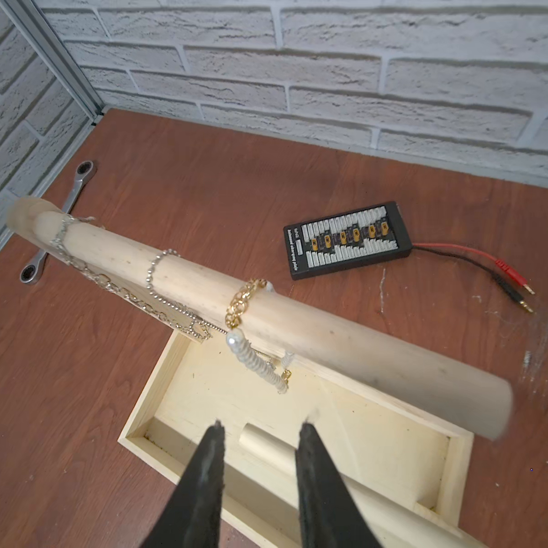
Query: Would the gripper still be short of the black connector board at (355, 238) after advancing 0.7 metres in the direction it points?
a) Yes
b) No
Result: b) No
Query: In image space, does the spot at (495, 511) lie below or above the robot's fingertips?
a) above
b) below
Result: b) below
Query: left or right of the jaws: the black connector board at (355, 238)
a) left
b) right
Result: b) right
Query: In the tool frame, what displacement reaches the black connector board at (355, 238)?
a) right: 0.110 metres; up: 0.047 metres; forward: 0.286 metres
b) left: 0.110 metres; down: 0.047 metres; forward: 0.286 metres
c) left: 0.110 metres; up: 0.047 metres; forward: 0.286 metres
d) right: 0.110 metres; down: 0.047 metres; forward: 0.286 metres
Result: d) right: 0.110 metres; down: 0.047 metres; forward: 0.286 metres
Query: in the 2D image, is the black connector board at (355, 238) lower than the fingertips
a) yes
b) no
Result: b) no
